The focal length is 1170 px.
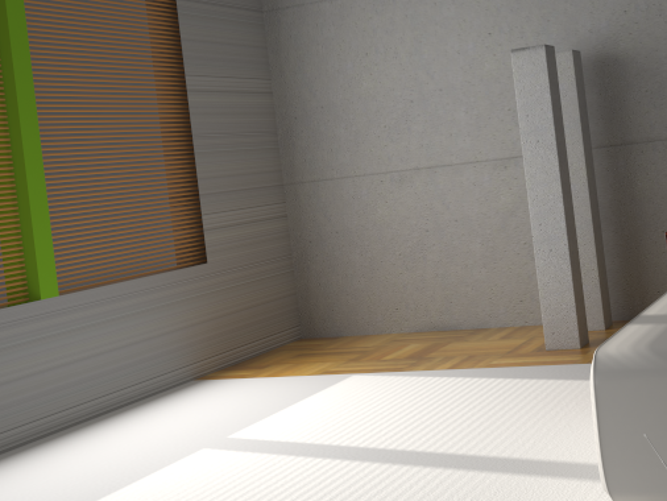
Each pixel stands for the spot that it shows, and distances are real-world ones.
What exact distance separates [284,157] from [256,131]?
1.15ft

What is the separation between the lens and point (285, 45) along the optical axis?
8.07 m

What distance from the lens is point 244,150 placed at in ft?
25.5

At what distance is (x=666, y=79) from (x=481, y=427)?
3.09 metres

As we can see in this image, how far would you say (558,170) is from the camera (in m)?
6.35

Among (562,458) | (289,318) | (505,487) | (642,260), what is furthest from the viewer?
(289,318)

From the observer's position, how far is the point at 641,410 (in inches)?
127

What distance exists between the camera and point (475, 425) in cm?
491

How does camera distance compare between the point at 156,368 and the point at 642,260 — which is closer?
the point at 156,368

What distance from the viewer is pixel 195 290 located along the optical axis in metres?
7.12

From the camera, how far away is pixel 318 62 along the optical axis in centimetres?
797

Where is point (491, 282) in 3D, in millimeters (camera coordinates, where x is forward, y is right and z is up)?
(7600, 1030, -209)

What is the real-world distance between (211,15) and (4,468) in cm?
341

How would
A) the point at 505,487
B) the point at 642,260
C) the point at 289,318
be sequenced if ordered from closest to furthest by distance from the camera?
the point at 505,487, the point at 642,260, the point at 289,318

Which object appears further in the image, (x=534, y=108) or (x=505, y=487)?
(x=534, y=108)

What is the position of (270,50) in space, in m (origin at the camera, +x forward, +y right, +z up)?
(8.13, -0.44, 1.40)

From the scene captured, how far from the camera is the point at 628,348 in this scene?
330 centimetres

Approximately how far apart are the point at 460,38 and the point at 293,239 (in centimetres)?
185

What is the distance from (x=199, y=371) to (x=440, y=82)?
2.42 meters

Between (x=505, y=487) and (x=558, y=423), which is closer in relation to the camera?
(x=505, y=487)

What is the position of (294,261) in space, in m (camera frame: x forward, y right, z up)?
(8.22, -0.27, -0.07)

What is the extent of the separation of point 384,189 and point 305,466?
353cm

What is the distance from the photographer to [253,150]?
786cm
